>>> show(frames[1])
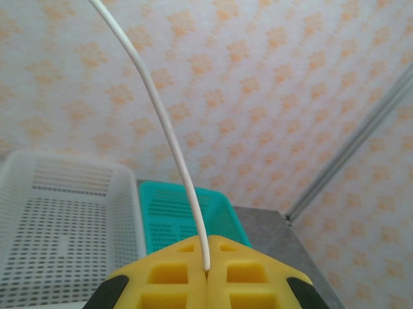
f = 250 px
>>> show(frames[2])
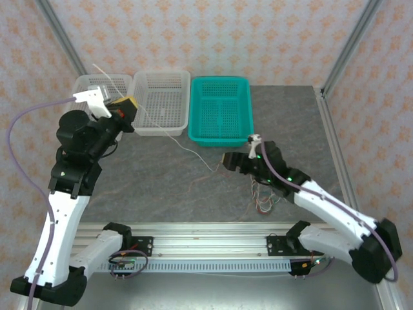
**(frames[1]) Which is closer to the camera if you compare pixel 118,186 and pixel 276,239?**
pixel 118,186

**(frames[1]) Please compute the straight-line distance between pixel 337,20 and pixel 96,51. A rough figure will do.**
about 55 cm

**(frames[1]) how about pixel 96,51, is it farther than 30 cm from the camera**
yes

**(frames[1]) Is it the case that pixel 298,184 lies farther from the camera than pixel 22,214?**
yes

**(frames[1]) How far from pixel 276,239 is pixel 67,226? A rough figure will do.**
about 64 cm

